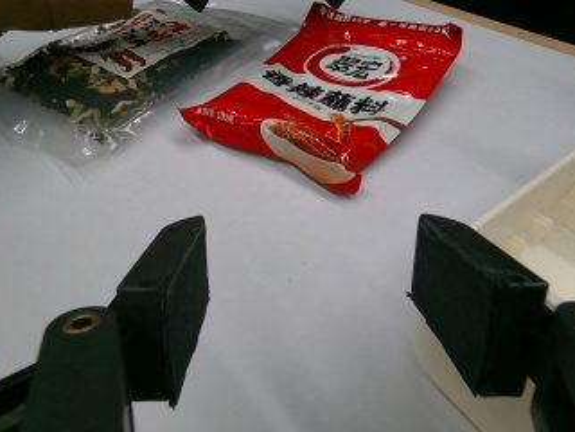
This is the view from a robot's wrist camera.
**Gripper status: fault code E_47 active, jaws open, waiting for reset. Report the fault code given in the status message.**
Fault code E_47

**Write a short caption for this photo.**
A robot gripper's open black jaws face a red food packet and a clear bag of dried food on a white table.

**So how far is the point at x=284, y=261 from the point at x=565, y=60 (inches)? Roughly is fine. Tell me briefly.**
My estimate is 14 inches.

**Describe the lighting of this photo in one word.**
Dim

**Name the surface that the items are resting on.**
A white tabletop

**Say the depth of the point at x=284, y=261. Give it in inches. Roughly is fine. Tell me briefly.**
Approximately 9 inches.

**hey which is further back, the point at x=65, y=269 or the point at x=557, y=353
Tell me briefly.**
That's the point at x=65, y=269.

